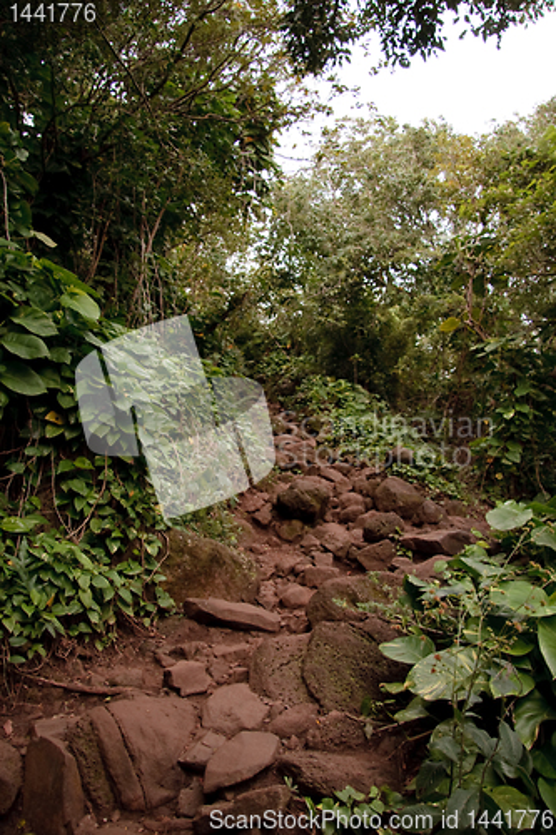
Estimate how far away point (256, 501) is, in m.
5.43
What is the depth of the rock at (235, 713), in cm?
222.5
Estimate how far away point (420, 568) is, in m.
3.34
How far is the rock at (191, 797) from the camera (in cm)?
183.9
